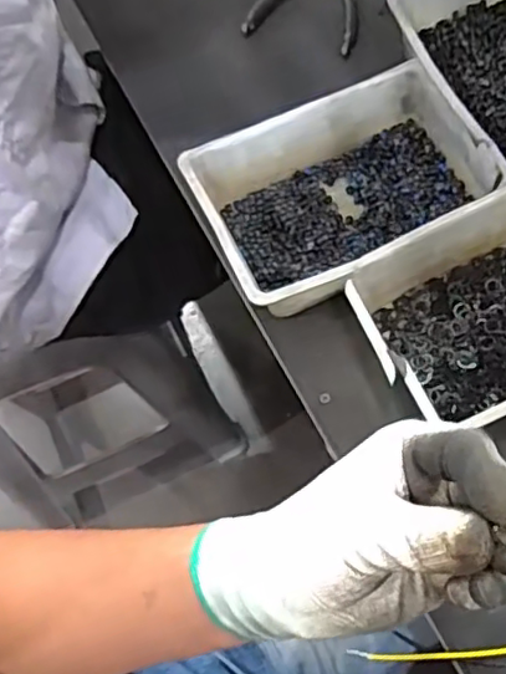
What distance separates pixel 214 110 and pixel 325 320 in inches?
9.40

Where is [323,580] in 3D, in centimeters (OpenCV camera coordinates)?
(2.8, 9.6, 26.4)

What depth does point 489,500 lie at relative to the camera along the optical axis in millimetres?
218

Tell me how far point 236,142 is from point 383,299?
0.16m

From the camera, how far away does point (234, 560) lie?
1.014ft

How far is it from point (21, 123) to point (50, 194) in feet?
0.21

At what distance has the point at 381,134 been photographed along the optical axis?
1.920 feet

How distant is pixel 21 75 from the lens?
2.072 ft

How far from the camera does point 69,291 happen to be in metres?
0.77

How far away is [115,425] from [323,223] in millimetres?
940

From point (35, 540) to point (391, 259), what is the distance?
28.2 cm

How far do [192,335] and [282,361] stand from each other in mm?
923

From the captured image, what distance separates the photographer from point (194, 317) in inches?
56.64

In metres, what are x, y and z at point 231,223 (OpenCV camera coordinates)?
(-0.012, -0.083, 0.574)

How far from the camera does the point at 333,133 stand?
1.886ft

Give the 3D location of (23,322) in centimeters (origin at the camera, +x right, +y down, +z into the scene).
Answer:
(-22.9, -0.7, 79.0)

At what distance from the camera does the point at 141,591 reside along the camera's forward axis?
0.33 m

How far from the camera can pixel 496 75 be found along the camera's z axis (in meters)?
0.59
